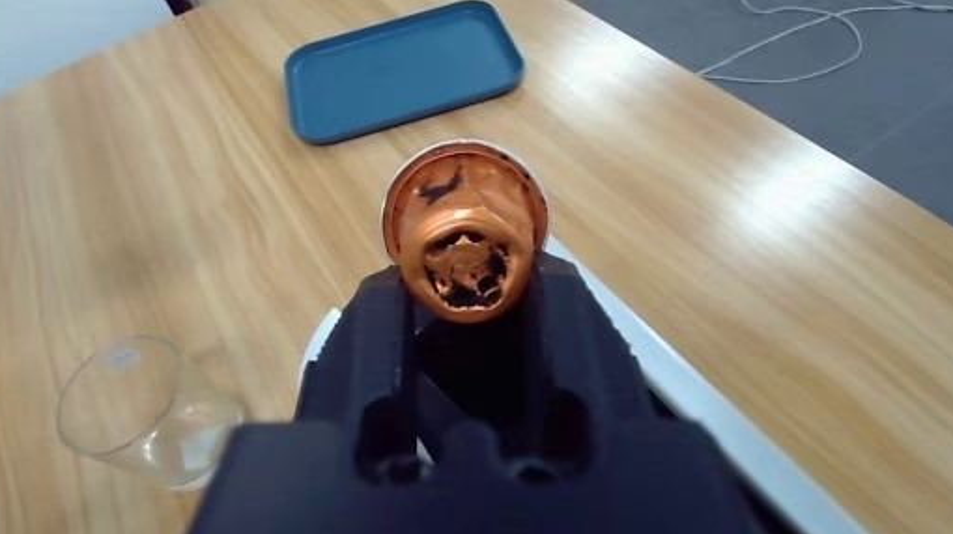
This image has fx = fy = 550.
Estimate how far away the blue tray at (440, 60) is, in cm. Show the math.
Physical size ≈ 24.6 cm
Edge pixels: (289, 102), (510, 40)
Size in pixels = √((510 - 289)² + (102 - 40)²) = 230 px
Distance from the camera = focal length × physical size / size in pixels = 550 × 24.6 / 230 = 58.8 cm
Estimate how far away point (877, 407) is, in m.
0.332
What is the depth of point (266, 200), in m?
0.512
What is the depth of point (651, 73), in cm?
53.8
